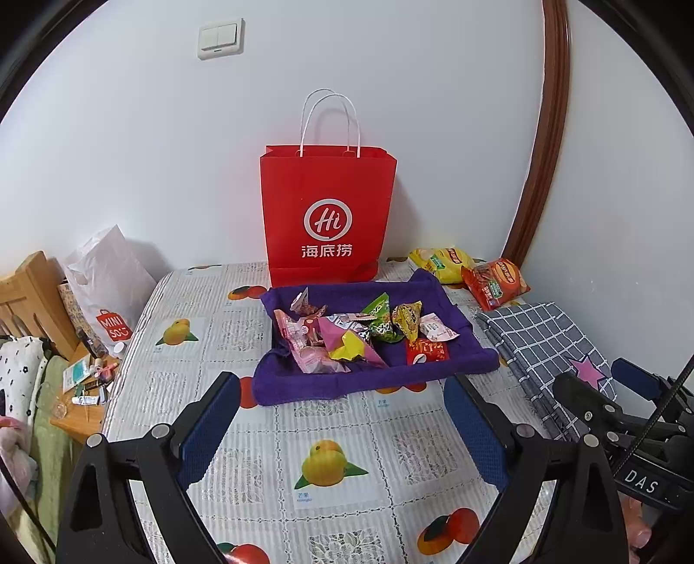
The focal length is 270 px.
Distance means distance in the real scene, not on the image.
Distance of the point at (165, 264) relative to the point at (526, 202)? Tell me briefly. -> That's roughly 39.0 inches.
Distance of the point at (225, 126) relative to the point at (143, 368)? Tell me briefly. -> That's roughly 18.4 inches.
Distance of the point at (338, 501) relative to the point at (142, 181)? Tell me briefly. -> That's roughly 26.8 inches.
